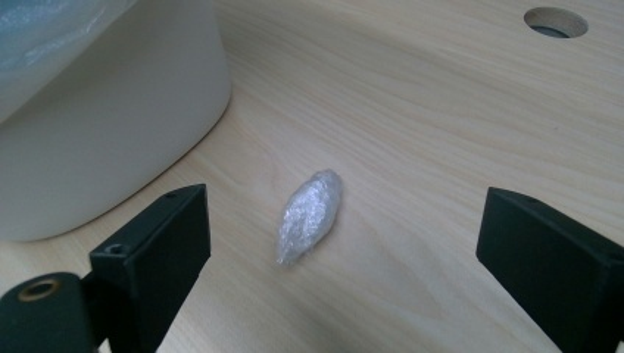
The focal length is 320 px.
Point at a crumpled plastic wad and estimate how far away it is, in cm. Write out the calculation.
Position in the image: (309, 216)
Opposite edges: (284, 265), (331, 171)
Size in the image = sqrt((331 - 284)**2 + (265 - 171)**2) = 105 px
Actual size ~ 5.7 cm
Depth = focal length * actual size / size in the image = 320 * 5.7 / 105 = 17.4 cm
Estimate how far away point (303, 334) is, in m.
0.15
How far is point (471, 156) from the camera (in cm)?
19.7
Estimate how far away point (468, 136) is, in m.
0.21
